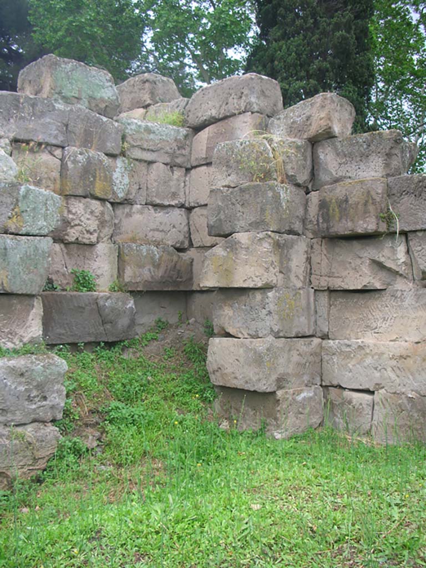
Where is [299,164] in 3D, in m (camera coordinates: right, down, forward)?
(0.86, -1.18, 5.79)

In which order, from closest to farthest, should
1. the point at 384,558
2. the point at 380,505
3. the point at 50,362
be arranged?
the point at 384,558 → the point at 380,505 → the point at 50,362

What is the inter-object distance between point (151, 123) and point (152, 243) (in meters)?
1.47

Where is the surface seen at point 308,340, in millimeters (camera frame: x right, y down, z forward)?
(928, 551, 5684)

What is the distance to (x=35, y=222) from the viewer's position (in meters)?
4.83

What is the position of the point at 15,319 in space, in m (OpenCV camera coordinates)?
(-1.60, 0.29, 4.75)

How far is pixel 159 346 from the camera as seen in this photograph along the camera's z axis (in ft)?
22.0

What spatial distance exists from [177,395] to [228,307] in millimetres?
1041

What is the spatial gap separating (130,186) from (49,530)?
423 centimetres

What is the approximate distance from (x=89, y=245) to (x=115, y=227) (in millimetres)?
461

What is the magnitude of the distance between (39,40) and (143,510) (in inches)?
692

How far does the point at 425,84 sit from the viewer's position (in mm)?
16469

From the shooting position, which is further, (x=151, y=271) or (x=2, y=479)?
(x=151, y=271)

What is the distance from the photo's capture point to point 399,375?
17.0ft

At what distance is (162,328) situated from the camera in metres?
7.03

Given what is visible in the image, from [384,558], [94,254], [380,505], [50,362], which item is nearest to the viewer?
[384,558]

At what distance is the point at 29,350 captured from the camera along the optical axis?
4.71 metres

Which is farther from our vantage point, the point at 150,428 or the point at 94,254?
the point at 94,254

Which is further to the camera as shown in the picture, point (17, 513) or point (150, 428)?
point (150, 428)

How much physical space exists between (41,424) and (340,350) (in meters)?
2.81

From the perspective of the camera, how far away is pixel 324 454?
4.79 metres

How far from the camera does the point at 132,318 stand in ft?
21.3

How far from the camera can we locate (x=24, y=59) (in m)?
19.4
